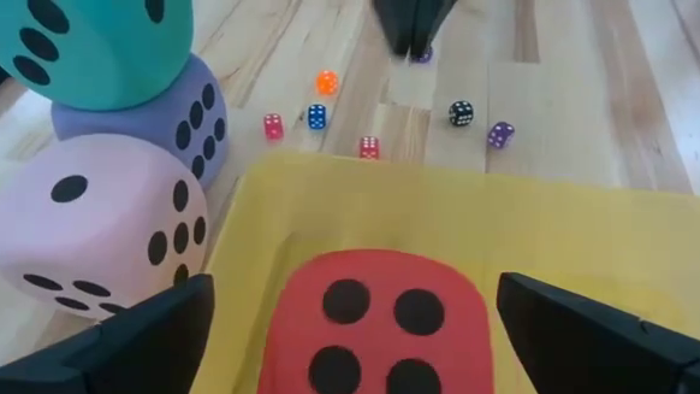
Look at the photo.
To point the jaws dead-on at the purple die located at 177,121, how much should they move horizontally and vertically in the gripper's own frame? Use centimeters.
Go 10cm left and 3cm up.
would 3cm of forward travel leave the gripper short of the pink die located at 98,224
yes
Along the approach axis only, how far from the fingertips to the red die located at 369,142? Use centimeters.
Looks like 19cm.
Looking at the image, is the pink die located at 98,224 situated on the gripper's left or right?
Left.
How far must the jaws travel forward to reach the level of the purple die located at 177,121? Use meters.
About 0.14m along the axis.
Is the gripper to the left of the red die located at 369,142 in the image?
yes
